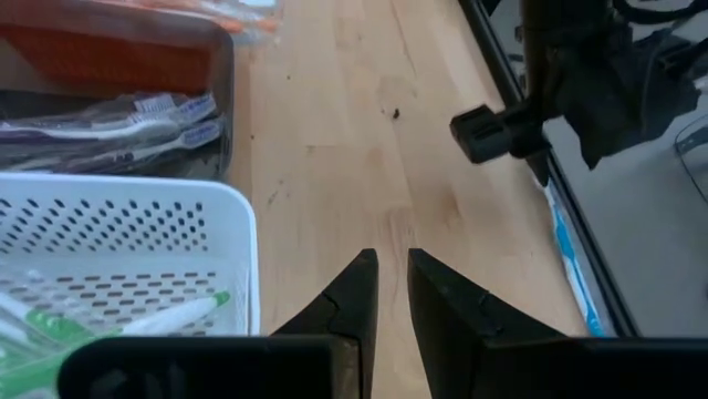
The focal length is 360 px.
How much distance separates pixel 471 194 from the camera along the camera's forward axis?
0.348m

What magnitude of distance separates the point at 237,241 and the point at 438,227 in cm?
17.9

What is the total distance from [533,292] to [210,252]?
26.8 cm

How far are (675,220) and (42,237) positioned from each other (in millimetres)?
2390

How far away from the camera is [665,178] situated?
1932mm

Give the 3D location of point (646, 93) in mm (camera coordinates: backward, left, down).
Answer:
(-217, -178, -65)

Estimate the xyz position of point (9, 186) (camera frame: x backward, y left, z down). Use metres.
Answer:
(-0.165, 0.161, -0.006)

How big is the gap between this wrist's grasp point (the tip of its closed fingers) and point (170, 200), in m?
0.137

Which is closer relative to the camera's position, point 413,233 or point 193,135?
point 193,135

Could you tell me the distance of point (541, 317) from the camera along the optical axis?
0.991 feet

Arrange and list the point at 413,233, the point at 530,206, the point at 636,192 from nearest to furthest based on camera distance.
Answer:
the point at 413,233
the point at 530,206
the point at 636,192

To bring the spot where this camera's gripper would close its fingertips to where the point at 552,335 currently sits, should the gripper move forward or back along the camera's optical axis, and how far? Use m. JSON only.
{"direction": "back", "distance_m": 0.052}

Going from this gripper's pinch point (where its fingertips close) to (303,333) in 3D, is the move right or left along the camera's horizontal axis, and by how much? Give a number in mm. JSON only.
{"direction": "left", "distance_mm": 19}

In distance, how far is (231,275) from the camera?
238 mm

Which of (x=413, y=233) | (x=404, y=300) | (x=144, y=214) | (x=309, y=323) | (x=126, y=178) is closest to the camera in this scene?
(x=309, y=323)

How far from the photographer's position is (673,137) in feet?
7.148

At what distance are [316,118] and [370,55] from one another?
121 millimetres

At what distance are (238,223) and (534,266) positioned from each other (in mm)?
267

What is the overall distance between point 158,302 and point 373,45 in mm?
345

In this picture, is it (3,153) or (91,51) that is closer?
(3,153)

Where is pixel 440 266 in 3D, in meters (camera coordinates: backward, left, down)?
(-0.090, -0.021, 0.017)

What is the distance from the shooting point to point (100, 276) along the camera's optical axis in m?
0.224

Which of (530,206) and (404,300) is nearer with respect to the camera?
(404,300)

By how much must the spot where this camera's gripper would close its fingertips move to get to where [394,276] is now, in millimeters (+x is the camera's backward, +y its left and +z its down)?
(-175, -20, 42)

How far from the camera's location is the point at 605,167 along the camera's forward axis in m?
1.832

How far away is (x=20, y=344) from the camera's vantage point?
175mm

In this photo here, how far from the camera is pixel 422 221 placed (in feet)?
1.041
